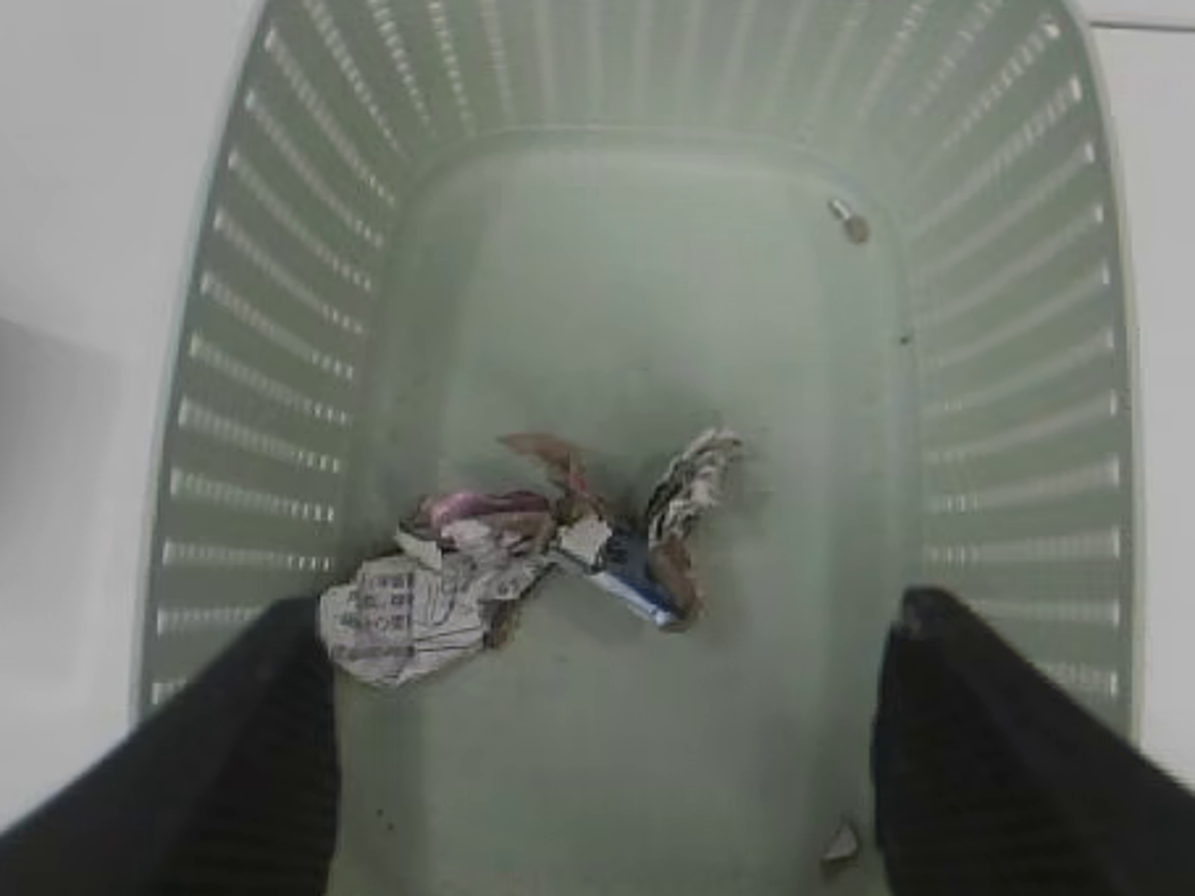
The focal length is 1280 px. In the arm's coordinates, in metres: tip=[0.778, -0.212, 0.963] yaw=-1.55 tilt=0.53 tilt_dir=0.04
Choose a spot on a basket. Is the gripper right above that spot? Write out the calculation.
Basket: at (534, 172)
Where the gripper would land: (591, 554)
Gap right in the picture ≈ -0.013 m
Gap up in the picture ≈ 0.091 m
Picture right, in the arm's axes = (cos(yaw), sin(yaw)) = (cos(-1.55), sin(-1.55)) = (0.021, -1.000)
Picture up, in the arm's axes = (-sin(yaw), cos(yaw)) = (1.000, 0.021)
Move = gap right × picture right + gap up × picture up = -0.013 × (0.021, -1.000) + 0.091 × (1.000, 0.021) = (0.091, 0.015) m
Goal = tip + move = (0.778, -0.212) + (0.091, 0.015) = (0.869, -0.197) m
Length of the move = √(0.091² + 0.015²) = 0.092 m
Lined up (within 0.02 m)? 0.092 ≥ 0.02, so no
